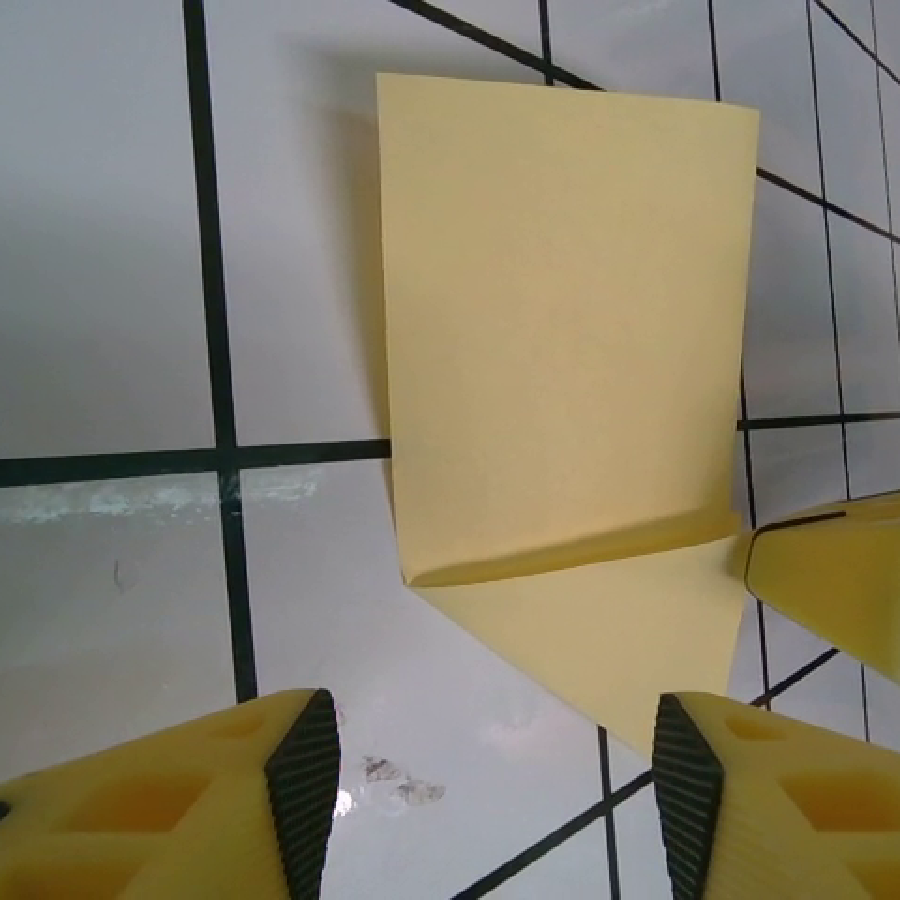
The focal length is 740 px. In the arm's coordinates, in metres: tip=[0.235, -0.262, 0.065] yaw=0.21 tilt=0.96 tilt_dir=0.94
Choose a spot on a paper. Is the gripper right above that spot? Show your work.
Paper: pixel (567, 229)
Going straight down, the gripper lands at: (264, 669)
Error right in the picture ≈ 0.054 m
Error up in the picture ≈ 0.090 m
Picture right, in the arm's axes = (cos(yaw), sin(yaw)) = (cos(0.21), sin(0.21)) = (0.978, 0.208)
Picture up, in the arm's axes = (-sin(yaw), cos(yaw)) = (-0.208, 0.978)
Move = error right * picture right + error up * picture up = 0.054 * (0.978, 0.208) + 0.090 * (-0.208, 0.978) = (0.034, 0.099) m
Target = tip + move = (0.235, -0.262) + (0.034, 0.099) = (0.269, -0.163) m
Length of the move = sqrt(0.034^2 + 0.099^2) = 0.105 m
Lined up (within 0.02 m)? 0.105 >= 0.02, so no
